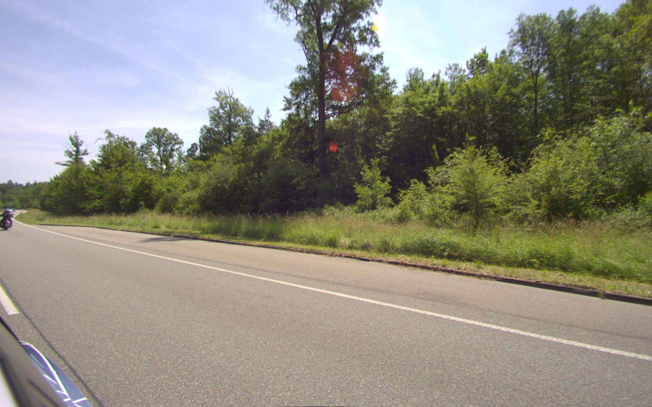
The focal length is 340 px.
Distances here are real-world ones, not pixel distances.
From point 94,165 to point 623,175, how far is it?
5678cm

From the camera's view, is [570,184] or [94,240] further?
[94,240]

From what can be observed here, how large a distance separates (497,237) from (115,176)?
43194mm

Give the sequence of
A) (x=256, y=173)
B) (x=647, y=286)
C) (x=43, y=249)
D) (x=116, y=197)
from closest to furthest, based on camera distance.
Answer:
(x=647, y=286) < (x=43, y=249) < (x=256, y=173) < (x=116, y=197)

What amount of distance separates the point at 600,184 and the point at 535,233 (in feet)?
14.8

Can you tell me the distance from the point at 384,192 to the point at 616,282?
16.2 m

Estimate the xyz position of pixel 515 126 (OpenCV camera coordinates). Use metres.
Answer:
(16.70, -6.34, 29.14)

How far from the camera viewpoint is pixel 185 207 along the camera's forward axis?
32286 mm

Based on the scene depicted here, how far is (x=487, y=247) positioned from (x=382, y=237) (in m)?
3.71

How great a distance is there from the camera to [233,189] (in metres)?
29.1

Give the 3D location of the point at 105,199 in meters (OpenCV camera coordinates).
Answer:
(-26.66, -0.30, 41.93)

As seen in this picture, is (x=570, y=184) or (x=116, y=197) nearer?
(x=570, y=184)

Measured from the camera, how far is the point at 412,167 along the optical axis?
26763 mm

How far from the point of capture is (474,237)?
11.8 m

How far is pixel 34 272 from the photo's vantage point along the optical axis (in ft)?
26.9

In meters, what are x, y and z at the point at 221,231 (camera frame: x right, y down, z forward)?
(-5.98, 1.70, 20.41)

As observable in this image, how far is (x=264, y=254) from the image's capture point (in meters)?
10.9

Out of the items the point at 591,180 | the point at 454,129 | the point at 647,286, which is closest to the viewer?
the point at 647,286

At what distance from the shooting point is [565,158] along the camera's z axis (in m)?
12.8

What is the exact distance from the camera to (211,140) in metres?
69.1

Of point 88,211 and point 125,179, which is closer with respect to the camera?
point 125,179

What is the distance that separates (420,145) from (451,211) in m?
11.0

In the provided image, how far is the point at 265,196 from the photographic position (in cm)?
2392
